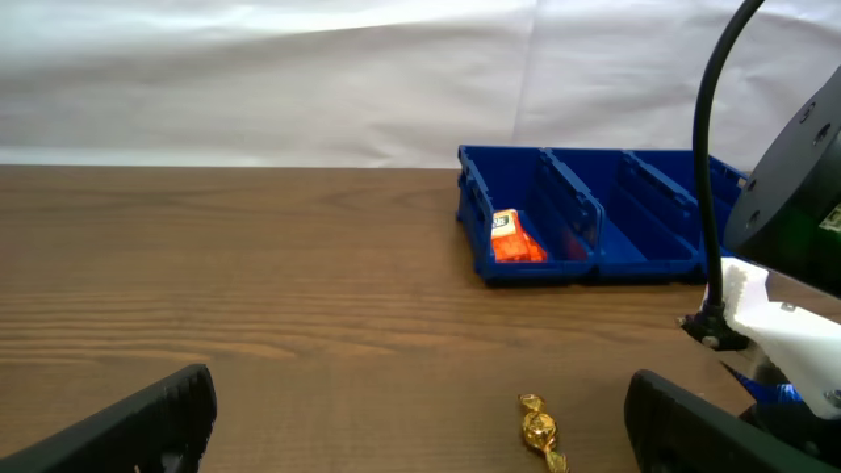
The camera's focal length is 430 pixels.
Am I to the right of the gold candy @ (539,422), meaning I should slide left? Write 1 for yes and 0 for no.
0
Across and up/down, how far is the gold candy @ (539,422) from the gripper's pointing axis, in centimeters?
7.2 cm right, then 14.6 cm down
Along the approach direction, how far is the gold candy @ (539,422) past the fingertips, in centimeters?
Roughly 11.8 cm
